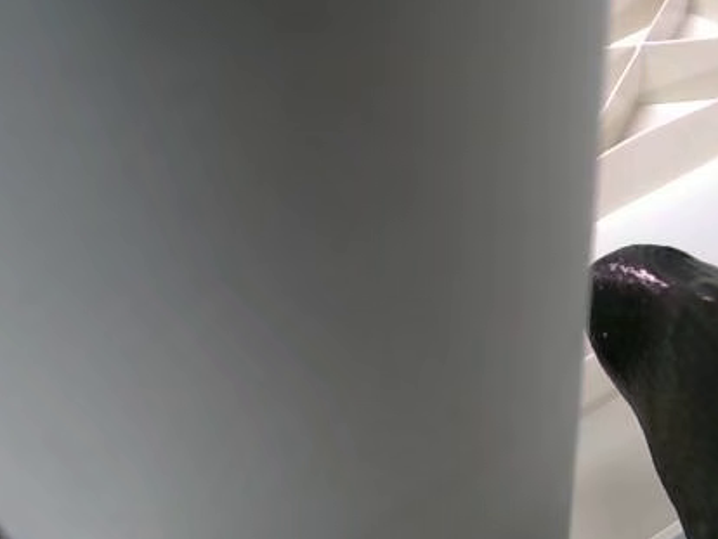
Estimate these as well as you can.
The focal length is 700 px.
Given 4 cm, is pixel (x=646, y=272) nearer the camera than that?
No.
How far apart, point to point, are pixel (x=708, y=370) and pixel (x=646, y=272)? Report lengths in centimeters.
1.6 cm.
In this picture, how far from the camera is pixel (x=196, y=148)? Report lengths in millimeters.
41 mm.
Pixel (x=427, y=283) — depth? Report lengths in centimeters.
4.8 cm.
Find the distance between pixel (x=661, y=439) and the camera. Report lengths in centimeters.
7.5 cm.
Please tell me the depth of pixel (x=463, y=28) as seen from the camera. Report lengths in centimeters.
4.1 cm.
